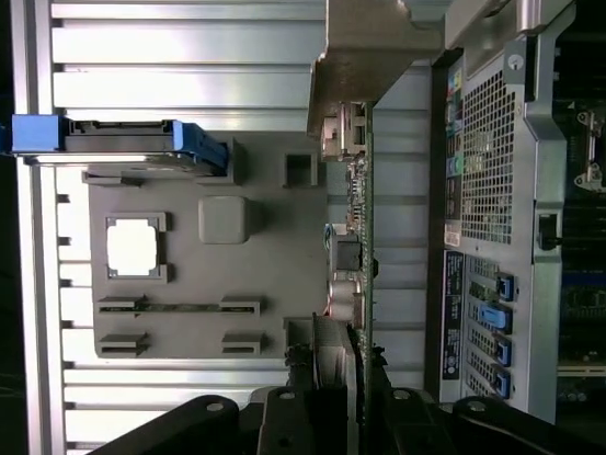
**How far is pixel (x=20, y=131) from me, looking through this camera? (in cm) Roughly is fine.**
24 cm

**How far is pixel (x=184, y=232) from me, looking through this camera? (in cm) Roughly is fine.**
40 cm

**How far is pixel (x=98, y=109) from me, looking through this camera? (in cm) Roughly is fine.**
40 cm

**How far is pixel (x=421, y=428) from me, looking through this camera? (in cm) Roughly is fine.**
9 cm

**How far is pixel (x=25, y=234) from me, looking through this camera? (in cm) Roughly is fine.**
41 cm

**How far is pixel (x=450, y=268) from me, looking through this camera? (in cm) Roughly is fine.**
38 cm

